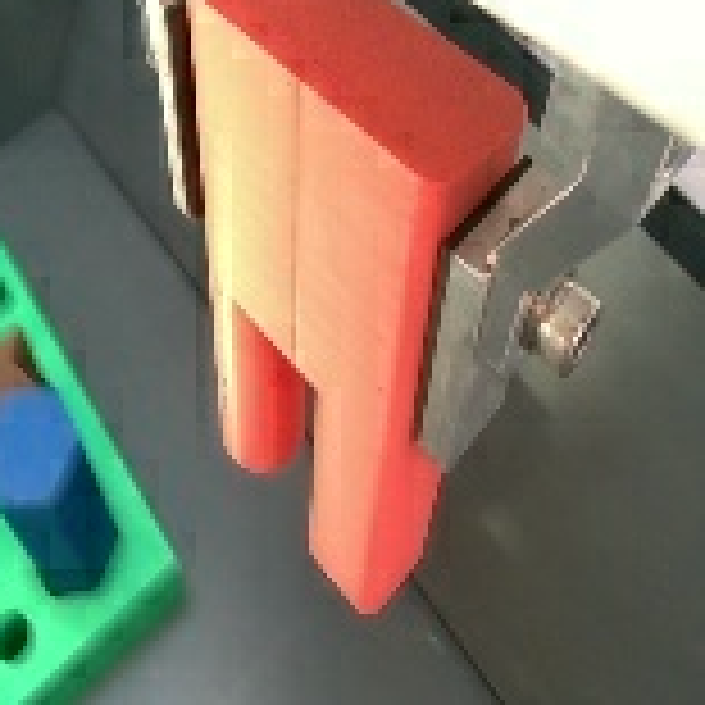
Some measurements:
Report the point-to-point distance between the spot at (6, 657) and the spot at (284, 598). (in centimetres)

It's about 17.1 centimetres.

Report the point-to-point distance between the spot at (125, 639) and the spot at (493, 261). (in centimetres)

It's about 37.3 centimetres.

Report the point-to-point distance between the spot at (179, 525) and the spot at (15, 361). (in centimetres)

It's about 13.4 centimetres.

Distance of the spot at (179, 525) from the lens in centimetres?

Estimated at 46.5 centimetres.

what is distance of the spot at (125, 639) to the camera
(in centimetres)

Its depth is about 41.3 centimetres.

Say the depth of the spot at (284, 598). (in centimetres)

I'd say 45.3 centimetres.

what is distance of the spot at (493, 261) to the camera
(in centimetres)

The camera is 10.6 centimetres from the spot at (493, 261).

depth from camera for the spot at (6, 657)
(in centimetres)

Roughly 39.6 centimetres from the viewpoint.

